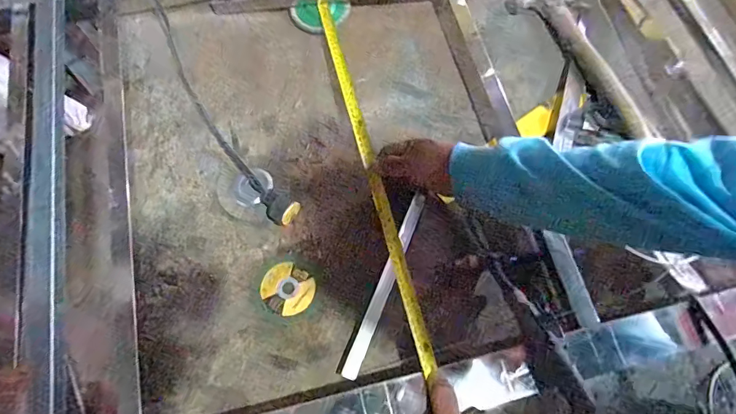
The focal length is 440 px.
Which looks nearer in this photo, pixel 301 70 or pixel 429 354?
pixel 429 354

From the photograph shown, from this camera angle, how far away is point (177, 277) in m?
0.558

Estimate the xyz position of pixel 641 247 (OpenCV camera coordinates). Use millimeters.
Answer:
(321, 48, 514)

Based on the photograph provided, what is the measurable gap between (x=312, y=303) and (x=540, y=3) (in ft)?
1.929

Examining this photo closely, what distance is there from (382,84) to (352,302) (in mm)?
336

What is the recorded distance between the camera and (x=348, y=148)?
2.063ft

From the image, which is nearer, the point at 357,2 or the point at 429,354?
the point at 429,354

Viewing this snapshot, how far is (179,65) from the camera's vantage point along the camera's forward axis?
2.188ft

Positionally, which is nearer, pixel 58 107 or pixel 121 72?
pixel 58 107

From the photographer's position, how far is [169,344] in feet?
1.729

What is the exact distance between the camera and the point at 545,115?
0.632 meters

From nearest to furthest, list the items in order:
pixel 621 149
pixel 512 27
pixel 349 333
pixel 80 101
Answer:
pixel 621 149
pixel 349 333
pixel 80 101
pixel 512 27

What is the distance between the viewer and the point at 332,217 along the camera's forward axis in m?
0.589

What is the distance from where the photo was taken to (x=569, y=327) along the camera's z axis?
50.1 cm

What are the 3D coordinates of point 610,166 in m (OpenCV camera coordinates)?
(0.235, -0.039, 0.423)

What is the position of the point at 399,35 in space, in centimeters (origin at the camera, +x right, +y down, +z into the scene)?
(5.1, -27.5, 70.4)

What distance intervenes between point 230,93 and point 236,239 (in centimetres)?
22.9

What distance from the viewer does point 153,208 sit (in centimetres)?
58.8

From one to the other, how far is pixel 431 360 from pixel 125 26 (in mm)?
663

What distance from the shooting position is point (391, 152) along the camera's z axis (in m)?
0.559

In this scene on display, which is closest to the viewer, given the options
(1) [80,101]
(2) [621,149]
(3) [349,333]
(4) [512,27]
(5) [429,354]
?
(2) [621,149]

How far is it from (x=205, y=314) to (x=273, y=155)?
0.765 feet

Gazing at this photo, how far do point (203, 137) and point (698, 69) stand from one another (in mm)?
737
